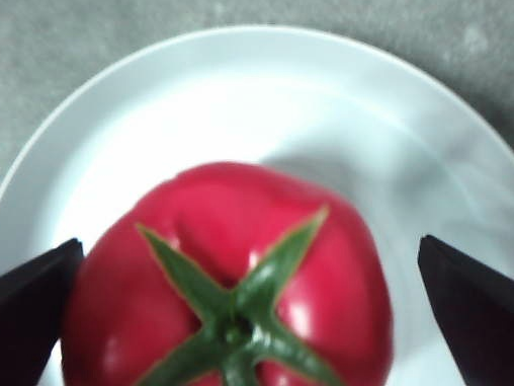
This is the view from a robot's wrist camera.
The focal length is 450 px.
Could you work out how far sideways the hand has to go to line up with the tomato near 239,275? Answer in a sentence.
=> The arm's lateral step to align the jaws with the tomato near 239,275 is 0.3cm left.
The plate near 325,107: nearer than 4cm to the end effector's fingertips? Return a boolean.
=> False
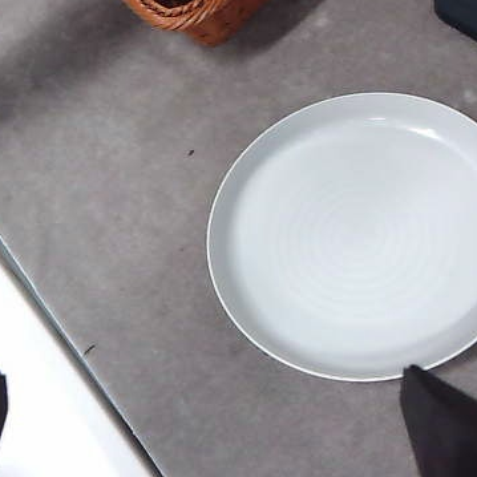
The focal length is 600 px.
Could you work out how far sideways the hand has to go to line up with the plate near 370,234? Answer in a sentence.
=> The arm's lateral step to align the jaws with the plate near 370,234 is 10.1cm right.
